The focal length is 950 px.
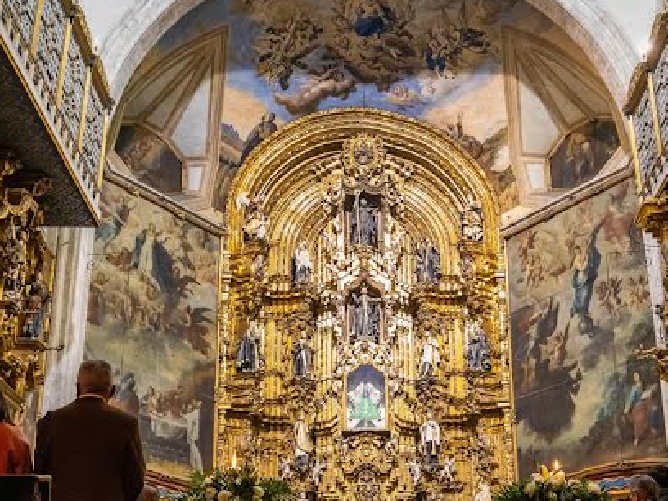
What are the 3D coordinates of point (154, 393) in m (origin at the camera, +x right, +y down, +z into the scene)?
(-3.60, 2.90, 19.14)

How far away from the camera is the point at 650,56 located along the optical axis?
14.3m

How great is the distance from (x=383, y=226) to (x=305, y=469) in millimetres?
6392

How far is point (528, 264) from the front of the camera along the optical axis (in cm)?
2163

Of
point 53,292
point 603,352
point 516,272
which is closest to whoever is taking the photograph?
point 53,292

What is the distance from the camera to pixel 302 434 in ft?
67.8

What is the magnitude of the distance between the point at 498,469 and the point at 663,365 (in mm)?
7060

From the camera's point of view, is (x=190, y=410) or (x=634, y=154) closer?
(x=634, y=154)

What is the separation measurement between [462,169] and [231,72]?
605 cm

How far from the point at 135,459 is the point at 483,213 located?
19.0m

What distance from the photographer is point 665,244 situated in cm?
1451

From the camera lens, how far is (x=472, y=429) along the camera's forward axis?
20.9 meters

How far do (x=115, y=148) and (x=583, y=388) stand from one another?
10767mm

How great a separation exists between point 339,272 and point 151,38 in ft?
24.5

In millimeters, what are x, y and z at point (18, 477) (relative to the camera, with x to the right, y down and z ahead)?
(-1151, 831, 3478)

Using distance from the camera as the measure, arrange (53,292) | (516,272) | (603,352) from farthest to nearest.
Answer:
(516,272) → (603,352) → (53,292)

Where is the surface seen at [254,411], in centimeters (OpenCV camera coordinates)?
(-175, 359, 2096)

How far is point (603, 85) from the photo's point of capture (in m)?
19.4

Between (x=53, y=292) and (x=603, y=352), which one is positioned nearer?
(x=53, y=292)

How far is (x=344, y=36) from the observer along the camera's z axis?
72.2ft

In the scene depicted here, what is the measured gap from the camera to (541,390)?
20.1 meters

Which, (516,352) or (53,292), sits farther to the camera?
(516,352)

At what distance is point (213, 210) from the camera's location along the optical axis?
2237 centimetres
